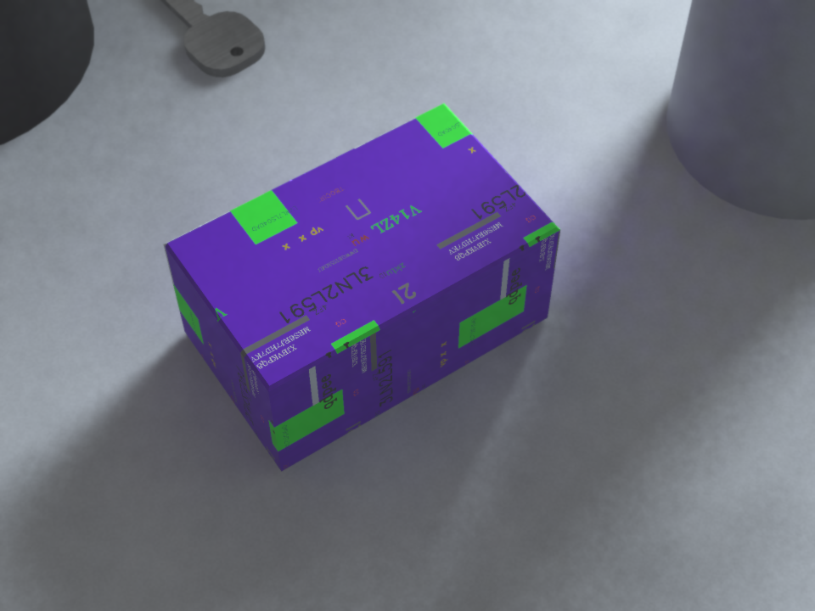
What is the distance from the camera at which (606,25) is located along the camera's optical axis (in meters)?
0.425

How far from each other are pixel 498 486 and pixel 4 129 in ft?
0.574

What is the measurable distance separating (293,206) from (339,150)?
0.065 meters

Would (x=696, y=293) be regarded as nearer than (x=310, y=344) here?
No

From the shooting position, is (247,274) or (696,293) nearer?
(247,274)

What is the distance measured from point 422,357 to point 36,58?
14.2 cm

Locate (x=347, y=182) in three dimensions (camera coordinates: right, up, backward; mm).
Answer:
(-15, 30, -339)

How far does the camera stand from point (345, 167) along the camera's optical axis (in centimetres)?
34.2

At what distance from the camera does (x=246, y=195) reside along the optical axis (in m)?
0.387

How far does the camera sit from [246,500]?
33.5 centimetres

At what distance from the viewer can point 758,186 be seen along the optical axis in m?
0.375

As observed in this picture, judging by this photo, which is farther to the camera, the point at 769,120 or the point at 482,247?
the point at 769,120

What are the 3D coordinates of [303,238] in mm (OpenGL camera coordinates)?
(-25, 16, -330)

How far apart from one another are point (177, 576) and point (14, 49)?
0.500 ft

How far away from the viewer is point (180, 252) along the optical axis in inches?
12.89

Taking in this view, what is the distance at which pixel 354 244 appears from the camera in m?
0.329

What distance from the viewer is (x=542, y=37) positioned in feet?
1.384
